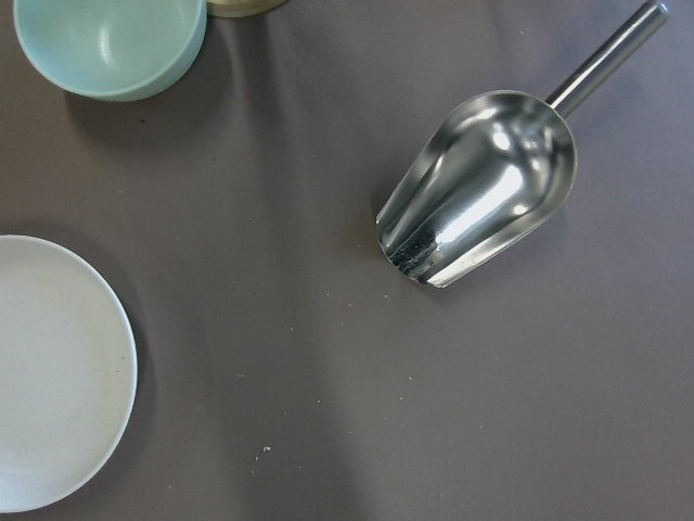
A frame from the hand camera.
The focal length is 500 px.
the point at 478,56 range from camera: 15.1 inches
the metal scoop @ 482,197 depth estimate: 13.8 inches
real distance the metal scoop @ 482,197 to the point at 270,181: 6.2 inches
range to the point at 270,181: 15.2 inches
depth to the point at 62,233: 15.5 inches
